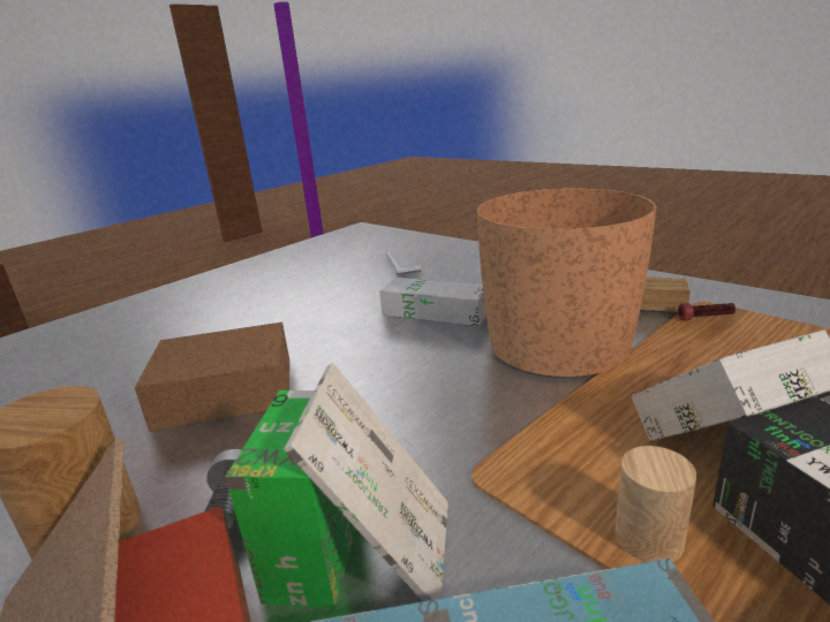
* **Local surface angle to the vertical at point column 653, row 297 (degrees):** 0 degrees
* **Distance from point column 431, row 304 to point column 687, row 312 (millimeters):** 225 millimetres
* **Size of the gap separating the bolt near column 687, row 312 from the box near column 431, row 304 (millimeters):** 167 millimetres
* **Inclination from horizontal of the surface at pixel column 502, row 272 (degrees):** 87 degrees
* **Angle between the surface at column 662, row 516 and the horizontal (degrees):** 90 degrees
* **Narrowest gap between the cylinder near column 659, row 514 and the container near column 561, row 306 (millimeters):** 133 millimetres
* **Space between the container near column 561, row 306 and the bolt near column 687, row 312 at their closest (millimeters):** 56 millimetres
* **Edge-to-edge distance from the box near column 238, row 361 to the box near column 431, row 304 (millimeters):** 113 millimetres
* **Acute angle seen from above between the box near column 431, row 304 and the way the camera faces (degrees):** 64 degrees
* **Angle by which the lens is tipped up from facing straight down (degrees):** 66 degrees
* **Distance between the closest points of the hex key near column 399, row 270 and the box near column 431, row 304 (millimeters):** 80 millimetres
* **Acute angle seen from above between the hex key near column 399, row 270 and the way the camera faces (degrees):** 11 degrees
